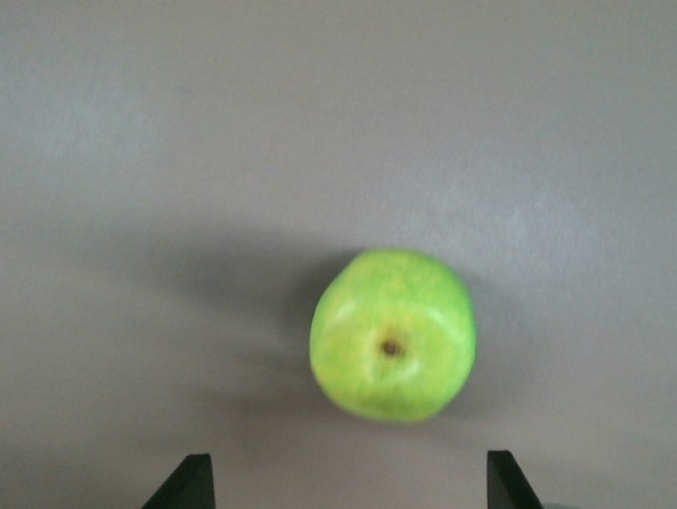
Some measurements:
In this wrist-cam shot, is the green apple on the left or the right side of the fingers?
right

